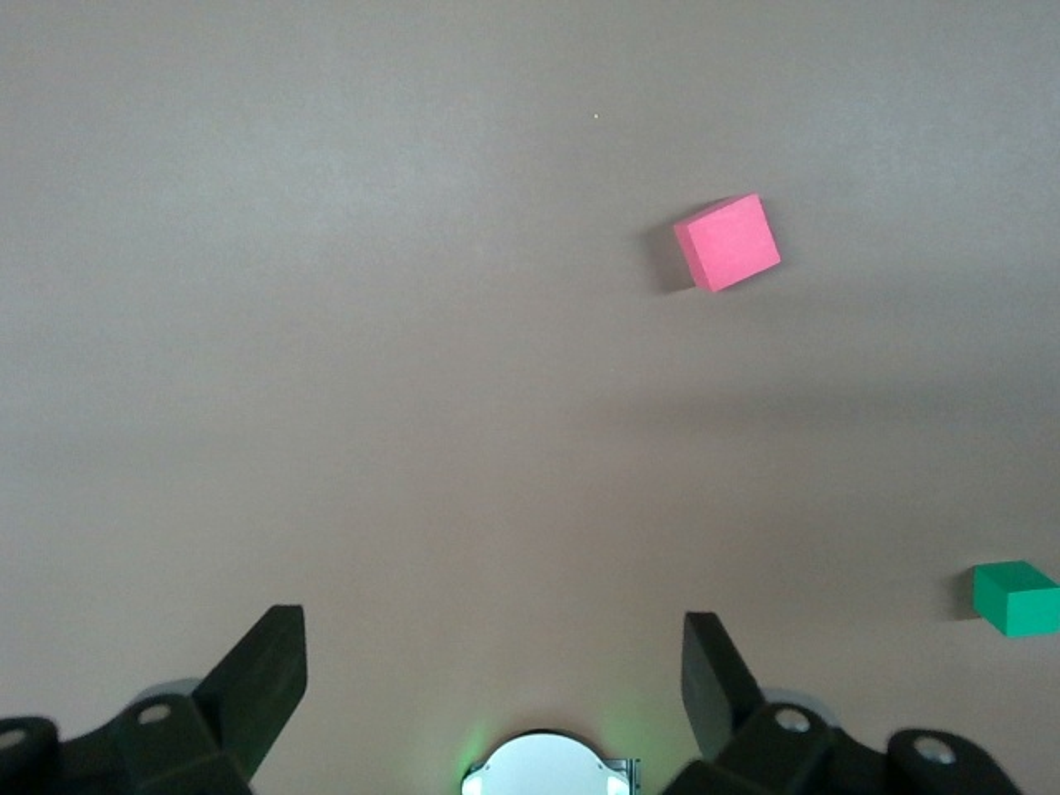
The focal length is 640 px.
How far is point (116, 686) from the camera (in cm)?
71.7
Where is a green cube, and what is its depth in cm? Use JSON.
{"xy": [1014, 595], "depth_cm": 59.8}
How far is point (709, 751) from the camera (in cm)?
12.9
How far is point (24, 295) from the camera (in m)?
0.600
